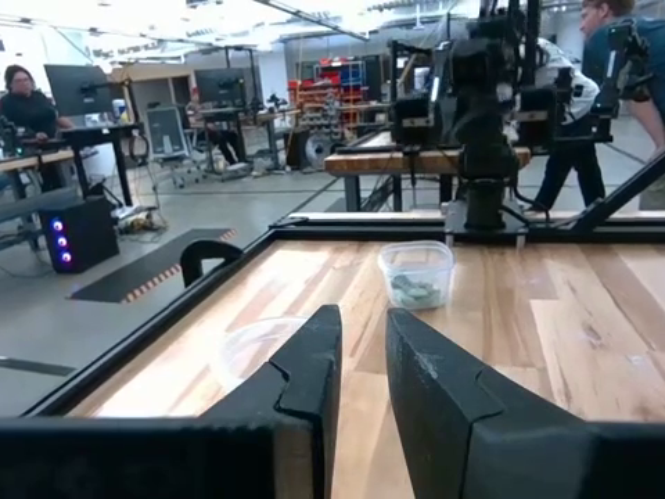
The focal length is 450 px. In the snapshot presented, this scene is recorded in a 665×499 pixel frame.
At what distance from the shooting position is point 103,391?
430 millimetres

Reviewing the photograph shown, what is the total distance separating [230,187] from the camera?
15.874ft

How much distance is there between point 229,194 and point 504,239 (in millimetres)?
4104

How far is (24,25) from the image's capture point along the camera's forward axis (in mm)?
4215

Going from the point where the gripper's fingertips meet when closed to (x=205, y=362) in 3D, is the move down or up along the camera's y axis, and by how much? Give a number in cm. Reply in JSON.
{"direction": "down", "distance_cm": 9.8}

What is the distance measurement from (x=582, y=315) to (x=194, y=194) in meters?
4.618

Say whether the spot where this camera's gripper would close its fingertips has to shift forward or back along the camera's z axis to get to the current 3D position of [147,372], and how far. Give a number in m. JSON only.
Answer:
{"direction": "forward", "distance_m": 0.345}

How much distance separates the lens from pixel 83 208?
319.4 cm

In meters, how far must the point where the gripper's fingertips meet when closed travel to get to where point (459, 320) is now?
0.416

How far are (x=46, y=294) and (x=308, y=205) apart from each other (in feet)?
6.377

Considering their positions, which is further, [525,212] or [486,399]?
[525,212]

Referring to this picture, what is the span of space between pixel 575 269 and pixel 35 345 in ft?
7.995

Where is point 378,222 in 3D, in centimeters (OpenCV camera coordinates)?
(8.4, -4.9, 82.2)

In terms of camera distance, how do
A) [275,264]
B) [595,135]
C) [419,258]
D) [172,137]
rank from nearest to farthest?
[419,258] → [275,264] → [595,135] → [172,137]

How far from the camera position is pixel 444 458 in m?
0.068

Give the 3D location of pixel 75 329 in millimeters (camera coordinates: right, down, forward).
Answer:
(-1351, 419, 2323)

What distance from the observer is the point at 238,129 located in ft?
16.690

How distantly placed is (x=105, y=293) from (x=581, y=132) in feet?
8.689

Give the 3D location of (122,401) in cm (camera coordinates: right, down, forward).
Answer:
(-19.6, 14.2, 41.3)

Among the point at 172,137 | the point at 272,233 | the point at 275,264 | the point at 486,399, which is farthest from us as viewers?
the point at 172,137

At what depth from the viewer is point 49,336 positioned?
7.433 ft

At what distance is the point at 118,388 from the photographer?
0.433m

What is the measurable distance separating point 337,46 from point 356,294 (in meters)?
4.705

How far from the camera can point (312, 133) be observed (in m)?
4.652

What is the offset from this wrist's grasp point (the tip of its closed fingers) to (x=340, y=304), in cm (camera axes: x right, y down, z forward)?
(0.1, 4.9, 45.8)

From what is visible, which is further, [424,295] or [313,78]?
[313,78]
